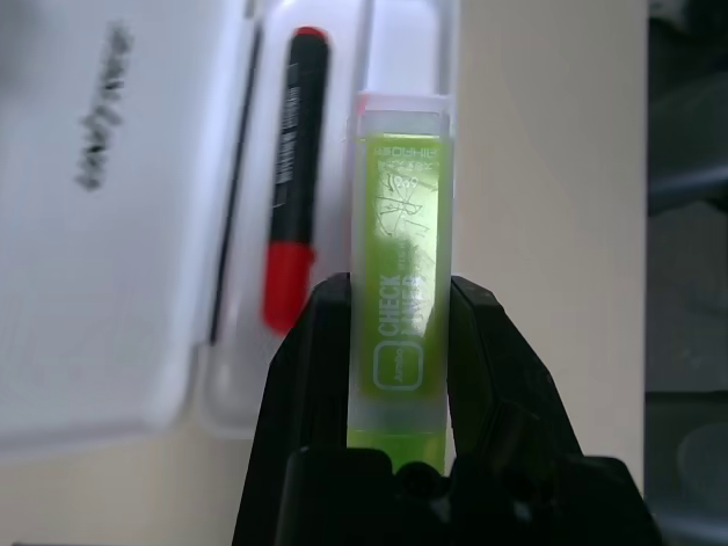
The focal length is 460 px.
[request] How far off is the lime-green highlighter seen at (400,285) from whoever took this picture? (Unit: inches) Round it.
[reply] The camera is 4 inches from the lime-green highlighter seen at (400,285).
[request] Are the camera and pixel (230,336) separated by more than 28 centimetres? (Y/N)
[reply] N
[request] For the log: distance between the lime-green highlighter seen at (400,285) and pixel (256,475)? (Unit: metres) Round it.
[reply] Roughly 0.05 metres.
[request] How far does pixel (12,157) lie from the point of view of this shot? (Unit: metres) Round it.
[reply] 0.12 metres from the camera.
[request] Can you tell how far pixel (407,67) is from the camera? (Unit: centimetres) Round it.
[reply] That's 20 centimetres.
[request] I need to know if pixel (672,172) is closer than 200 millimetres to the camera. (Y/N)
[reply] N
